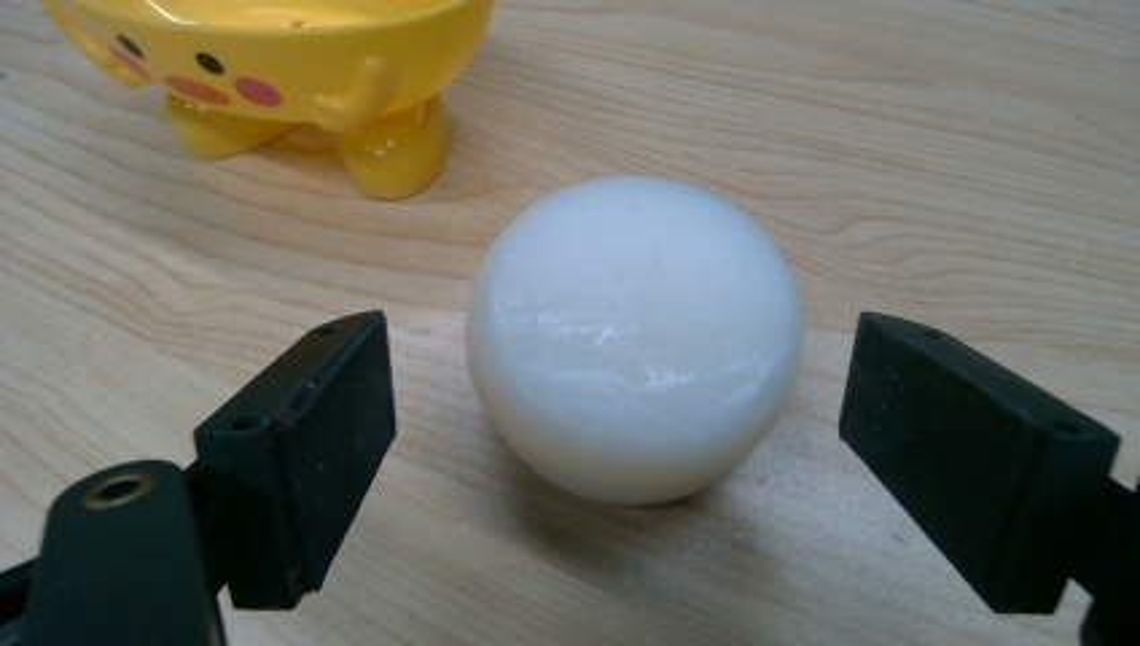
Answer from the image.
Input: Would a ruler show the white ball at <635, 316> as wider than 8.9 cm?
Output: Nope.
Input: What is the depth value of the white ball at <635, 316>? Answer in a sentence.
Output: The distance from the camera to the white ball at <635, 316> is 10.6 cm.
